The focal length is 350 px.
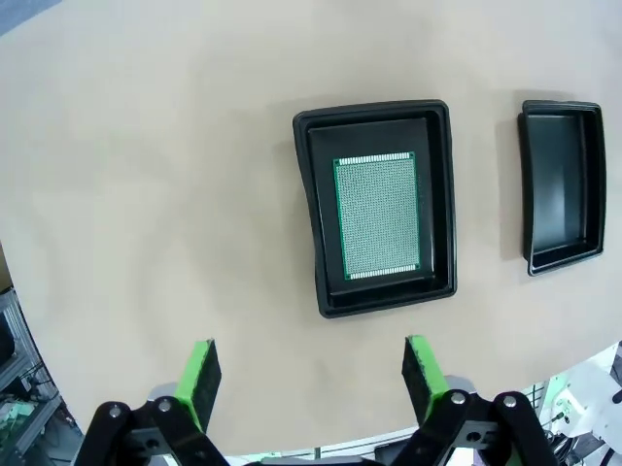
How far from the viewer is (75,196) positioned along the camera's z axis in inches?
12.04

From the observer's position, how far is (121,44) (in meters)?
0.273

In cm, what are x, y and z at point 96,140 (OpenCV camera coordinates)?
(-21.4, -9.7, 29.5)

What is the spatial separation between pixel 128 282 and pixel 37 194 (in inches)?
5.87

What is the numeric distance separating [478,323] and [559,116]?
267mm

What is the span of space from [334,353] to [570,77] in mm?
440

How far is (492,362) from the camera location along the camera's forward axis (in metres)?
0.396

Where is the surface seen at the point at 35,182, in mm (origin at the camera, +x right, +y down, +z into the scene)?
(-304, -61, 296)

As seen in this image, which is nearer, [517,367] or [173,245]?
[173,245]

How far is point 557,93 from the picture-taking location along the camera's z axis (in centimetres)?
31.6

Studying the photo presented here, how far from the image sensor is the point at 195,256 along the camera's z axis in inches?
13.08

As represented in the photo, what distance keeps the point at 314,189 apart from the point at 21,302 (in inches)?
15.35

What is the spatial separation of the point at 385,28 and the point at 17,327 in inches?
65.82

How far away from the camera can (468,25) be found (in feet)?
0.964

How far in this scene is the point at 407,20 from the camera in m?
0.291

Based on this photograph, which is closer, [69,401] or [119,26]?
[119,26]

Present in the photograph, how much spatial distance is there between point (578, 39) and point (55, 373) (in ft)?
2.682

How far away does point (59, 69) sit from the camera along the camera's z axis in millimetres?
270

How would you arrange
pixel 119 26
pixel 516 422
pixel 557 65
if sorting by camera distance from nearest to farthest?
pixel 516 422 < pixel 119 26 < pixel 557 65

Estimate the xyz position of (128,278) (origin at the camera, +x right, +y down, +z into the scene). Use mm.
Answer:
(-192, 43, 332)

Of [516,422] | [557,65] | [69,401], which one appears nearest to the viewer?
[516,422]

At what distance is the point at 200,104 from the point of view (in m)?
0.297

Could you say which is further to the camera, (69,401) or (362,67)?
(69,401)
